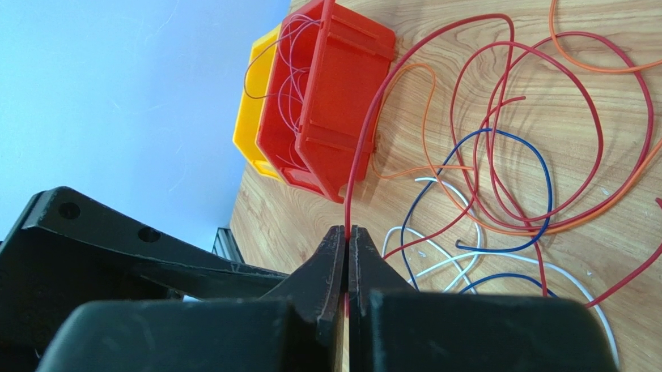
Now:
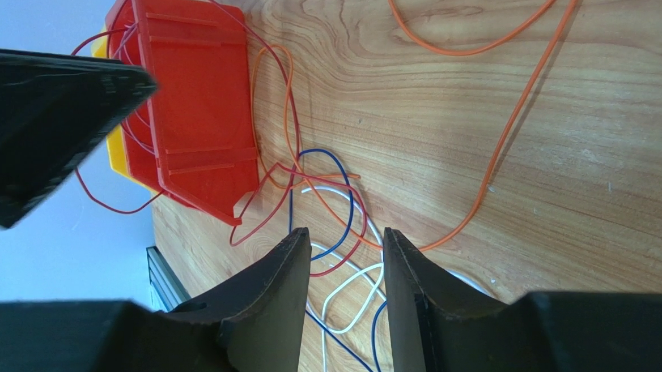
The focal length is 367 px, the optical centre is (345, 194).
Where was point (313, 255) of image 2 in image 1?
[406, 242]
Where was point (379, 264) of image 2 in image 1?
[474, 250]
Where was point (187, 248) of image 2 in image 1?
[264, 230]
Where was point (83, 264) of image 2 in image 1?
[165, 223]
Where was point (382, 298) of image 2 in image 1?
[467, 285]
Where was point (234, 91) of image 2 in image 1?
[371, 94]
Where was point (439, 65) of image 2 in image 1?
[578, 90]
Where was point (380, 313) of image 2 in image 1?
hidden
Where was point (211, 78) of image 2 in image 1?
[358, 78]
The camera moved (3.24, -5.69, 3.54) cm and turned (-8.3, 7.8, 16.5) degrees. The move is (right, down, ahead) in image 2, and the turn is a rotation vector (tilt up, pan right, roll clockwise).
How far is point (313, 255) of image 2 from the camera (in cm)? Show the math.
Match in image 1: (406, 242)
Lens distortion: small
Corrected for the turn = (406, 242) rotated by (8.3, -7.8, -16.5) degrees = (359, 177)
Disparity in y = 177 − 255 = -78 px
Pixels from centre = 177 − 194 = -17 px
Depth = (focal length × move down − pixels from centre × move ahead) ÷ disparity = (367 × (-5.69) − (-17) × 3.54) ÷ (-78) = (-2088.23 − (-60.18)) ÷ (-78) = -2028.05 ÷ (-78) = 26.0 cm
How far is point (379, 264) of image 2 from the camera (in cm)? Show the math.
Match in image 1: (474, 250)
Lens distortion: small
Corrected for the turn = (474, 250) rotated by (8.3, -7.8, -16.5) degrees = (423, 166)
Disparity in y = 166 − 264 = -98 px
Pixels from centre = 166 − 194 = -28 px
Depth = (focal length × move down − pixels from centre × move ahead) ÷ disparity = (367 × (-5.69) − (-28) × 3.54) ÷ (-98) = (-2088.23 − (-99.12)) ÷ (-98) = -1989.11 ÷ (-98) = 20.3 cm
